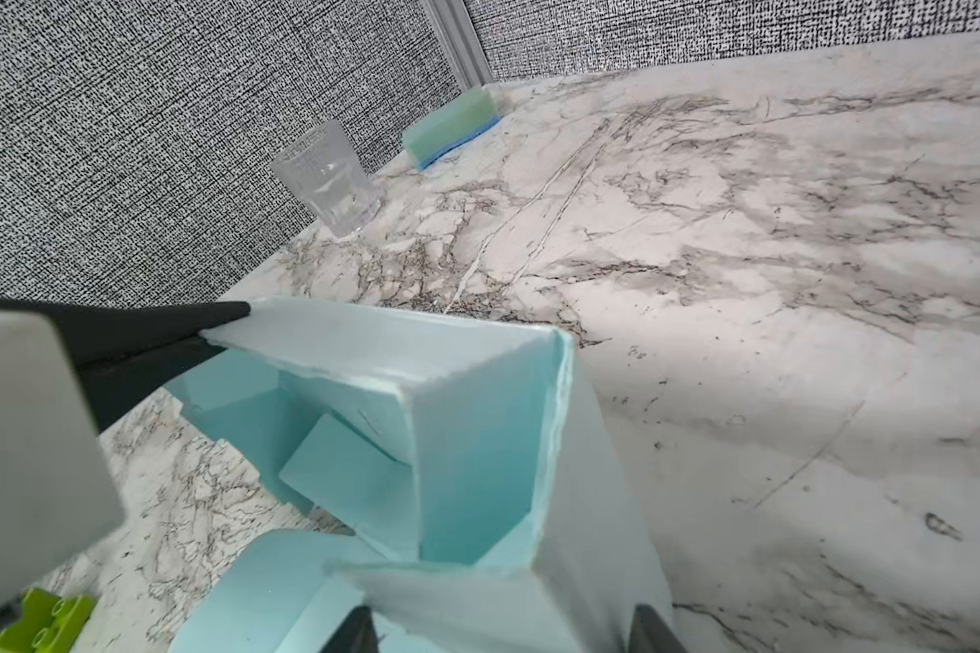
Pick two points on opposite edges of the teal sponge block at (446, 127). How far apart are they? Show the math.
Real span ≈ 10.9 cm
Endpoints: (408, 152), (492, 100)
Apparent span = sqrt((492 - 408)^2 + (152 - 100)^2) = 99 px
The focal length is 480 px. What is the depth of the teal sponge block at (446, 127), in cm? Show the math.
Distance from the camera = focal length * real span / apparent span = 480 * 10.9 / 99 = 52.8 cm
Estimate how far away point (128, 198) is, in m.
0.576
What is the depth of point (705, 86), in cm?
38.2
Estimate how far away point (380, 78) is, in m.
0.687
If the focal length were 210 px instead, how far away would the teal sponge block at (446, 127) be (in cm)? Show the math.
Distance from the camera = focal length * real span / apparent span = 210 * 10.9 / 99 = 23.1 cm
